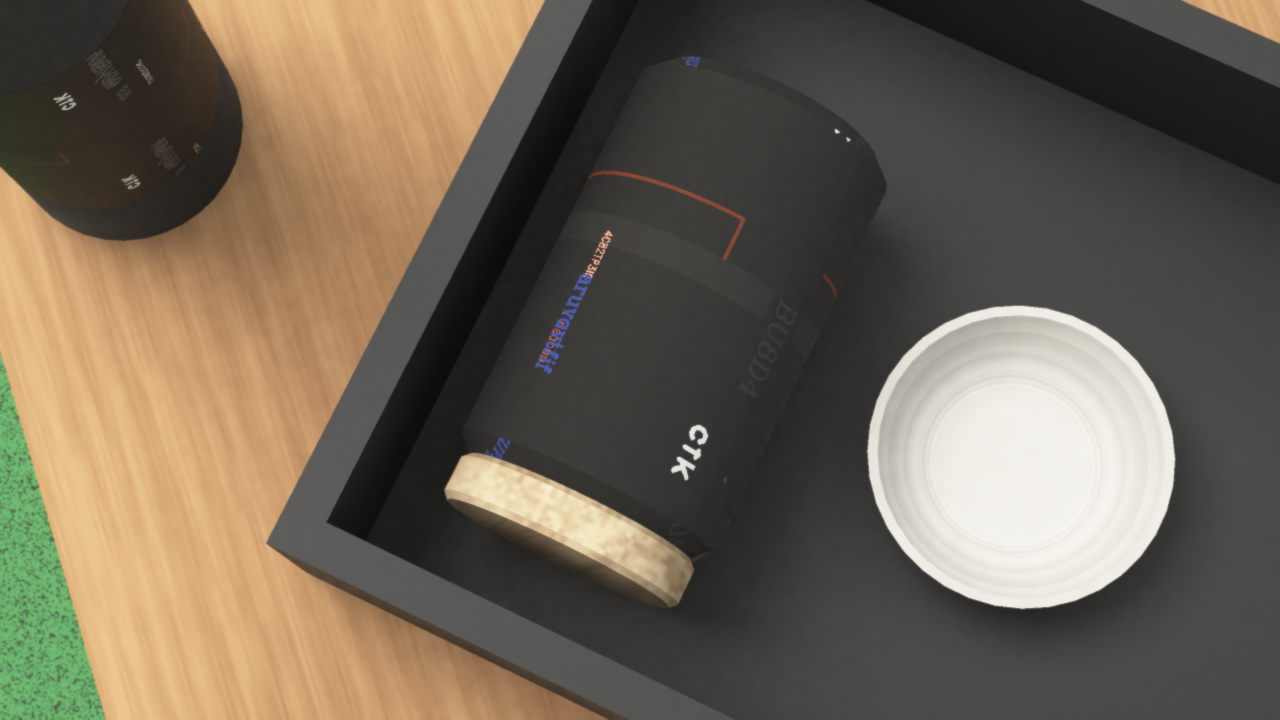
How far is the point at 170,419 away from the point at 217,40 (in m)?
0.128

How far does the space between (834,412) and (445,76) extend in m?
0.169

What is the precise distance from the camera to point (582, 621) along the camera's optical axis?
710 millimetres

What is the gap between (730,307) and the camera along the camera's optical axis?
0.648 m

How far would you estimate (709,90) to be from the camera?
0.661m

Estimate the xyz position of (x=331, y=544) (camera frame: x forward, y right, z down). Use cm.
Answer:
(64.3, -8.7, 5.2)

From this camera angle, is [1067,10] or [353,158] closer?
[1067,10]

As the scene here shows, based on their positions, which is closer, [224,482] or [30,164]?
[30,164]

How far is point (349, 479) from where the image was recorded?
2.129ft

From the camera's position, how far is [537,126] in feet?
2.235

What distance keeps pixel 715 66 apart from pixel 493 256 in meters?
0.096

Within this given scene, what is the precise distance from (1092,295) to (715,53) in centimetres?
14.5

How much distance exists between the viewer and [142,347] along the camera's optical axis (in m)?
0.732

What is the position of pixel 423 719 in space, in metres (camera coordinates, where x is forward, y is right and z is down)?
(0.707, -0.067, 0.112)

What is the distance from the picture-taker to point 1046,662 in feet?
2.315

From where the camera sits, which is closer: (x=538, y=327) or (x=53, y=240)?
(x=538, y=327)

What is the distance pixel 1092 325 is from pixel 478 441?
0.206 m

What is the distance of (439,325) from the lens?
67.4 cm

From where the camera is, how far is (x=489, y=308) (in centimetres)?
73.0

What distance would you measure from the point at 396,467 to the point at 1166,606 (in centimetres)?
24.4

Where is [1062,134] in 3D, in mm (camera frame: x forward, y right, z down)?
(740, 137, -73)
